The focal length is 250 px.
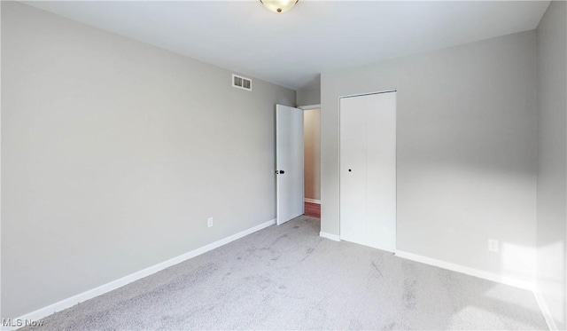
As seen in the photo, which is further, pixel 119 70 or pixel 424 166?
pixel 424 166

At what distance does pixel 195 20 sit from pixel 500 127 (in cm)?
301

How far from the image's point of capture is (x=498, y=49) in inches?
94.6

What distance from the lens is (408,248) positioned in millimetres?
2945

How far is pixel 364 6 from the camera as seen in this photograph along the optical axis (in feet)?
6.30

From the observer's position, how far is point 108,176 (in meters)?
2.31

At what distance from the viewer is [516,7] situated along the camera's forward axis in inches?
75.7

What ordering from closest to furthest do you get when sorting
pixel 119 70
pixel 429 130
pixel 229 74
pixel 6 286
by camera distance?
pixel 6 286
pixel 119 70
pixel 429 130
pixel 229 74

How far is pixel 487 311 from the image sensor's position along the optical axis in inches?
78.0

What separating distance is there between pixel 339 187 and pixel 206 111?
208cm

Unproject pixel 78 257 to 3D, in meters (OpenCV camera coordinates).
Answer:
(-1.78, 0.80, 2.15)

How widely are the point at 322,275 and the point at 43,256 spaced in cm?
241

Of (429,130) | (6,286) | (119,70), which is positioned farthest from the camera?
(429,130)

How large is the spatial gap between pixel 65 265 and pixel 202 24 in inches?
93.2

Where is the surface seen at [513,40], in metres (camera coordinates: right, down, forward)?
(2.16, -1.18, 2.34)

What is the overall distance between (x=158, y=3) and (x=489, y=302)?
3.61m

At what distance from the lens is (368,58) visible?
2.97 meters

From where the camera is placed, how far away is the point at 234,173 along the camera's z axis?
3.57m

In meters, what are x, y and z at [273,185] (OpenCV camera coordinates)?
(-0.18, 0.34, 4.27)

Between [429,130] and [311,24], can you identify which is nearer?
[311,24]

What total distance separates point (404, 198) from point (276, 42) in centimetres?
228

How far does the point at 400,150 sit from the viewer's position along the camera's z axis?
297cm

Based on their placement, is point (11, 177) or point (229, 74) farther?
point (229, 74)
